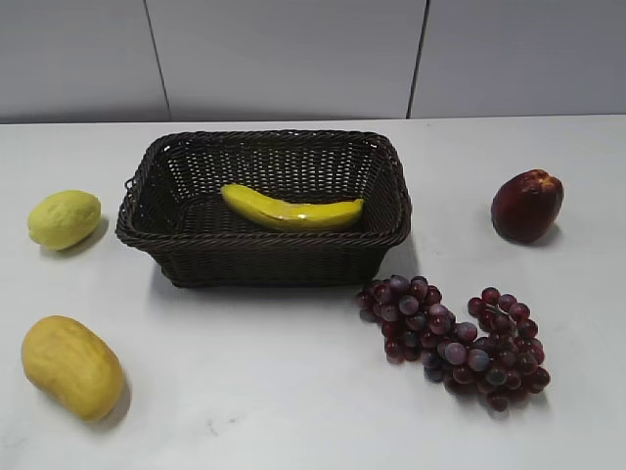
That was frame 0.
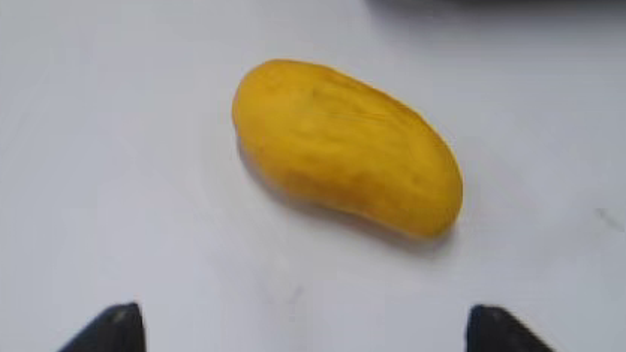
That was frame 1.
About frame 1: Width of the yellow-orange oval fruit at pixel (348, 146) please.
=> The width of the yellow-orange oval fruit at pixel (348, 146) is 6.1 centimeters.
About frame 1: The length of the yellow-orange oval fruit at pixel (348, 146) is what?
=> Lengthwise, the yellow-orange oval fruit at pixel (348, 146) comes in at around 11.3 centimeters.
